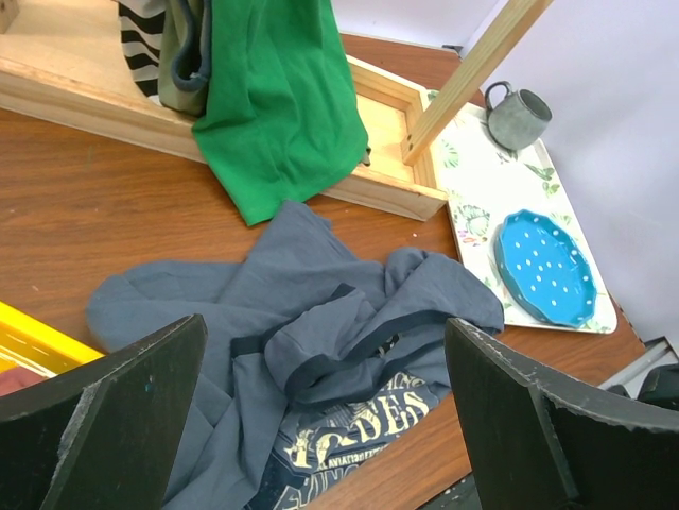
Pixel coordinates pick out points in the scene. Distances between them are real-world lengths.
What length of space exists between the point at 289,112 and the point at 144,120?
0.491 ft

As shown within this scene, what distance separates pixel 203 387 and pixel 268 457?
8.4cm

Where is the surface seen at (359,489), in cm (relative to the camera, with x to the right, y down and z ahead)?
(1.2, 21.5, 38.4)

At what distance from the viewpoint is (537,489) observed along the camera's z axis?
7.9 cm

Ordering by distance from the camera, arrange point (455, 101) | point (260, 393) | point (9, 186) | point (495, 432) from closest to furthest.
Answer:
point (495, 432) → point (260, 393) → point (9, 186) → point (455, 101)

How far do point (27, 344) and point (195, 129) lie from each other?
24.9 cm

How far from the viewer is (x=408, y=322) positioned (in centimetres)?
43.4

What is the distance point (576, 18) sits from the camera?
756 millimetres

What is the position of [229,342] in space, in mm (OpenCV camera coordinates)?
(-102, 74, 362)

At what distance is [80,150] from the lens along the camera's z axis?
42.0 centimetres

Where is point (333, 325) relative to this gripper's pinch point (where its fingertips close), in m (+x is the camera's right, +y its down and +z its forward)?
(-0.002, 0.032, 0.199)

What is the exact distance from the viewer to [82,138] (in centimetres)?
42.7

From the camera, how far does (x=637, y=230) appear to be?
73.0 cm

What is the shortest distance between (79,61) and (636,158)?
2.781 feet

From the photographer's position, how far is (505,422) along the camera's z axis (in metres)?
0.09

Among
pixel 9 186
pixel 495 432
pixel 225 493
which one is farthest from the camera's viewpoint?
pixel 9 186

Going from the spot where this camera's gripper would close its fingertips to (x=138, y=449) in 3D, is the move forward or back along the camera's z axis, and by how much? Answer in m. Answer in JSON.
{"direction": "back", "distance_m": 0.049}

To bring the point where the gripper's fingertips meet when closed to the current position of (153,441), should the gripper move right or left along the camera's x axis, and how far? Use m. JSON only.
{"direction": "left", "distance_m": 0.043}

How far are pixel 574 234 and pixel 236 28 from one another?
66.9 cm

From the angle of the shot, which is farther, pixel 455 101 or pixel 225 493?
pixel 455 101

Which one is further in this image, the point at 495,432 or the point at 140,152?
the point at 140,152

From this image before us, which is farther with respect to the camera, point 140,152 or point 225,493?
point 140,152

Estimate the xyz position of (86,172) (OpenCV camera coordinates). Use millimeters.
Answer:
(-261, -86, 412)

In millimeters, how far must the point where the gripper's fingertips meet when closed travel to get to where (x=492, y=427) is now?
67

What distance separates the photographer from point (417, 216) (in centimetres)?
58.3

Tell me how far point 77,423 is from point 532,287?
2.049 feet

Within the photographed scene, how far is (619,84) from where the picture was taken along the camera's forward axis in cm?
71.7
